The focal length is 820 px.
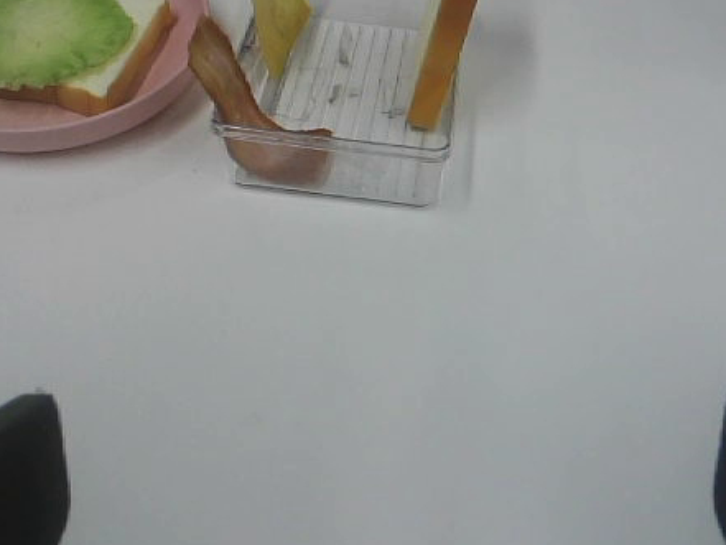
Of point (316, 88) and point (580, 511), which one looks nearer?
point (580, 511)

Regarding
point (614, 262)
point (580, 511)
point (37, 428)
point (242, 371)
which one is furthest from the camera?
point (614, 262)

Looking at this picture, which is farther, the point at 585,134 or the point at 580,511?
the point at 585,134

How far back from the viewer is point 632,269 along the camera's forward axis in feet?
1.482

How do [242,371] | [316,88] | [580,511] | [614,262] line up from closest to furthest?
[580,511]
[242,371]
[614,262]
[316,88]

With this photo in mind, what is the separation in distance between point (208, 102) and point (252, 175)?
0.081 metres

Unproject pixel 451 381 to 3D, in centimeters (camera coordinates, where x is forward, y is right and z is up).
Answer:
(40.6, 4.4, -5.3)

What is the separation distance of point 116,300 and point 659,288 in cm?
28.8

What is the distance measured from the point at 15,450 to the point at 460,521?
0.931 ft

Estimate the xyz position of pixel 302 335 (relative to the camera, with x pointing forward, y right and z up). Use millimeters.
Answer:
(421, -31, -32)

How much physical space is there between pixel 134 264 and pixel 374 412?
0.155 metres

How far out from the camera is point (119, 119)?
48.3 centimetres

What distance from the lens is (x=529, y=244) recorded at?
18.17 inches

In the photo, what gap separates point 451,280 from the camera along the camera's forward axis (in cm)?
44.4

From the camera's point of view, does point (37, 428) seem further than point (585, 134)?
No

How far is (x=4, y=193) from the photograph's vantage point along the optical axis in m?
0.475

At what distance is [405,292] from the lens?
0.439 m

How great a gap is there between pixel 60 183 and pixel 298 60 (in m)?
0.176

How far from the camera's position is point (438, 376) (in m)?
0.408

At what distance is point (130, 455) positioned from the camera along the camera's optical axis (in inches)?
14.95

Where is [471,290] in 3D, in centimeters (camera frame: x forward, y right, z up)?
(44.1, 5.8, -1.0)

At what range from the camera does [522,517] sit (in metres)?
0.365

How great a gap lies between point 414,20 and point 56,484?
20.21 inches
